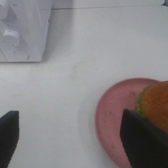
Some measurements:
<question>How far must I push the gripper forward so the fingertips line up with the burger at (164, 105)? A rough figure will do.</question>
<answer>The axial distance from the jaws to the burger at (164, 105) is 0.14 metres.</answer>
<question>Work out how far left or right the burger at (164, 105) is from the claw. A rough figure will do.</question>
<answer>The left-right offset of the burger at (164, 105) with respect to the end effector is 0.16 metres right.</answer>
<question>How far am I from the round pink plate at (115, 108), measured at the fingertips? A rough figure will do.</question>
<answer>Measured at the fingertips, my distance to the round pink plate at (115, 108) is 0.29 metres.</answer>
